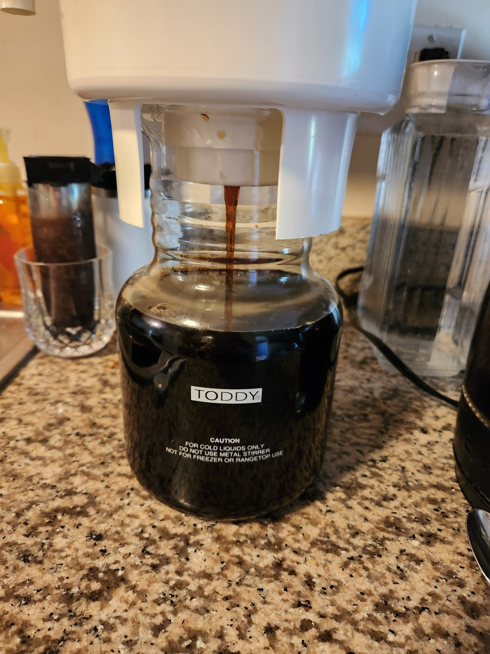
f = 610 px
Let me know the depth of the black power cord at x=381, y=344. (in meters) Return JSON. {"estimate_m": 0.508}
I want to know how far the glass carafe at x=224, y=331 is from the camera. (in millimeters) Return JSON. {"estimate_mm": 312}
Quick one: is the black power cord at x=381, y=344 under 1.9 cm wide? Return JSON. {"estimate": true}
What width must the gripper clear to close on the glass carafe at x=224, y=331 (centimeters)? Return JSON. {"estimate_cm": 12.0}
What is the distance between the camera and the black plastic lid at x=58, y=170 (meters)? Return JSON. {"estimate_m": 0.471}
